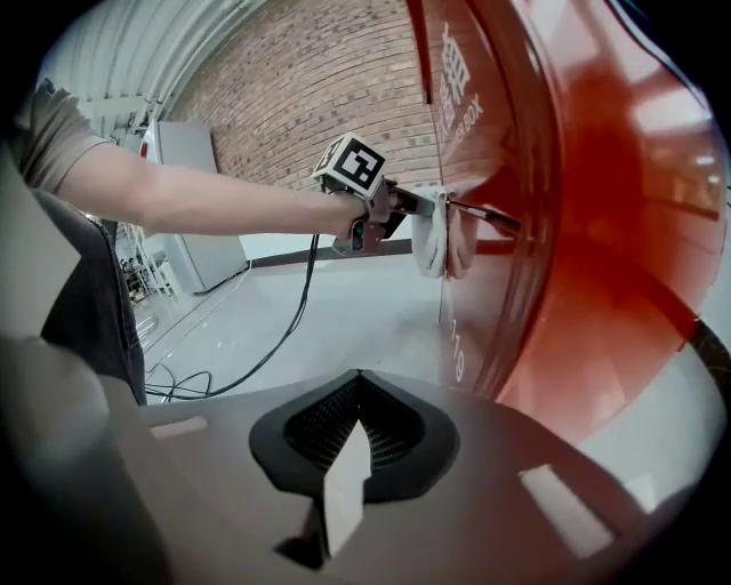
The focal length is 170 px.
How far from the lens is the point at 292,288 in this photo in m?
0.881

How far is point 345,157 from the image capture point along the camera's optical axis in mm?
181

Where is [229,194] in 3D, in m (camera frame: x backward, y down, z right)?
(-0.153, -0.105, -0.152)

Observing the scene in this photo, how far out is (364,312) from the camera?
1.880ft

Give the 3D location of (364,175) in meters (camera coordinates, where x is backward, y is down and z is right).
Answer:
(-0.194, -0.140, 0.002)

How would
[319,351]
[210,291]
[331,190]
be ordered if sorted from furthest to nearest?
[210,291] > [319,351] > [331,190]

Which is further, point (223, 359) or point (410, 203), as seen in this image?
point (223, 359)

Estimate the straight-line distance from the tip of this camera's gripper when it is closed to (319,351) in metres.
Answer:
0.383

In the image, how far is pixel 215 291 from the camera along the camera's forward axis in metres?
1.144

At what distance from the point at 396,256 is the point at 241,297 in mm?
970

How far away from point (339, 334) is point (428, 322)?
0.853 feet

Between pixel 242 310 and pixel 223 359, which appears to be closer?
pixel 223 359

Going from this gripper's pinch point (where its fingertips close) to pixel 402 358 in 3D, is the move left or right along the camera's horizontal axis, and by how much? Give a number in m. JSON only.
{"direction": "right", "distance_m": 0.098}

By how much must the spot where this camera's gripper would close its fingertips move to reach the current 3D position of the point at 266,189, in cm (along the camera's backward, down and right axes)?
(-6.7, -16.9, -10.8)

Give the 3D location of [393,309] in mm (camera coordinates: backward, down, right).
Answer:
(-561, 71, 98)

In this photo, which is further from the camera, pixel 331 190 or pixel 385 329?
pixel 385 329

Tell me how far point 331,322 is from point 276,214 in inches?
16.71

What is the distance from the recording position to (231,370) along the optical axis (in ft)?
1.376

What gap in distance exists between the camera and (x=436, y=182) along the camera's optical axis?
812mm

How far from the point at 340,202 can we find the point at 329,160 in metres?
0.056

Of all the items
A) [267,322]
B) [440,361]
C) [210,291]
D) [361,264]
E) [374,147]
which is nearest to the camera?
[374,147]

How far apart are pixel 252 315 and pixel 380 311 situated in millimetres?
570

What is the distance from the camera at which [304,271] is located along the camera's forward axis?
1.099 meters

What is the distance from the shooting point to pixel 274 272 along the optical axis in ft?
4.032

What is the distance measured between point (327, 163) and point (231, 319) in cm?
84.5

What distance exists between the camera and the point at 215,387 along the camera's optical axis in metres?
0.364

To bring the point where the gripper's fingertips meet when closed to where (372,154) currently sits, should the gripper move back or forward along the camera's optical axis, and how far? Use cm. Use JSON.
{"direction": "forward", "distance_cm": 8.2}
